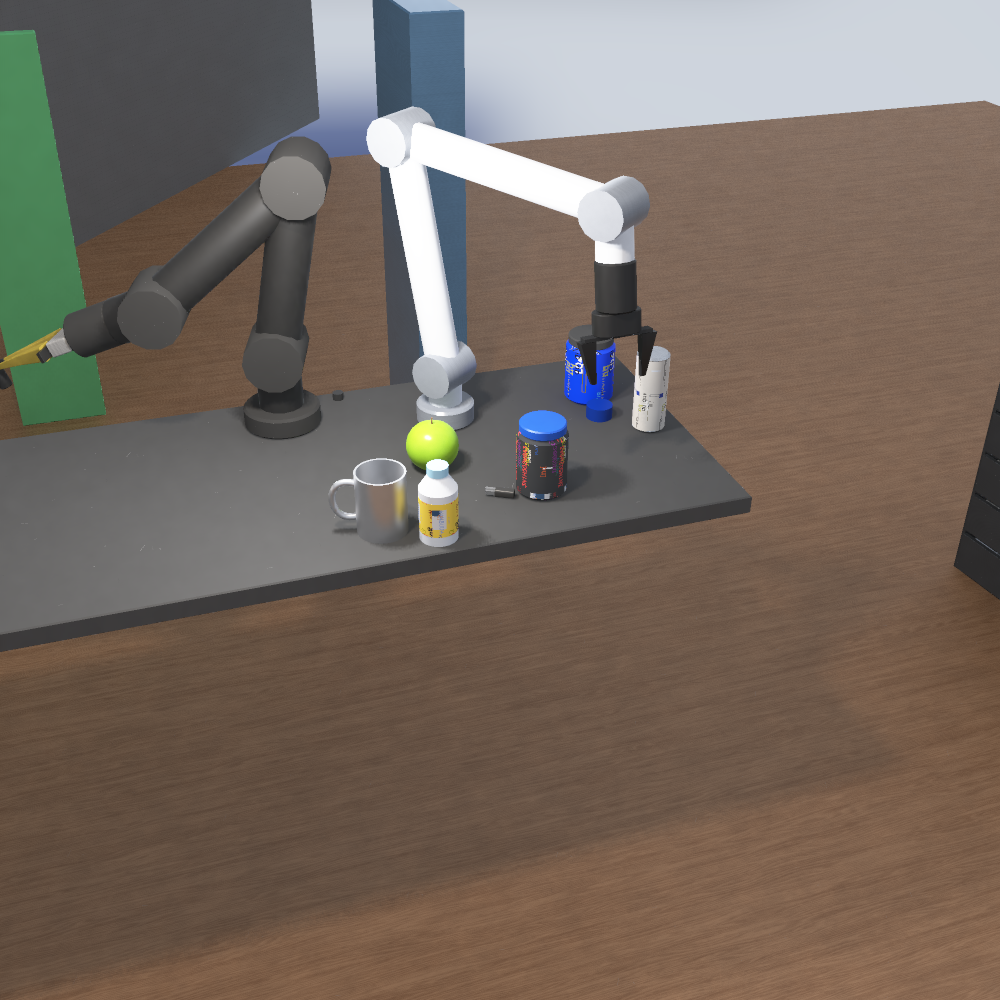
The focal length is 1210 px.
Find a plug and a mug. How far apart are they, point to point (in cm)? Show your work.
Plug: pixel (500, 492), depth ≈ 178.0 cm
Mug: pixel (377, 500), depth ≈ 164.5 cm
Offset across the image ≈ 16.8 cm
Depth offset = 178.0 − 164.5 = 13.5 cm
Straight-line distance = √(offset across the image² + depth offset²) = √(16.8² + 13.5²) = 21.6 cm
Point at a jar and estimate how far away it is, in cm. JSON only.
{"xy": [576, 371], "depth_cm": 200.6}
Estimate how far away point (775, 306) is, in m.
4.544
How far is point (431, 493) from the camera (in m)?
1.635
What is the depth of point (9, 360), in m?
1.876
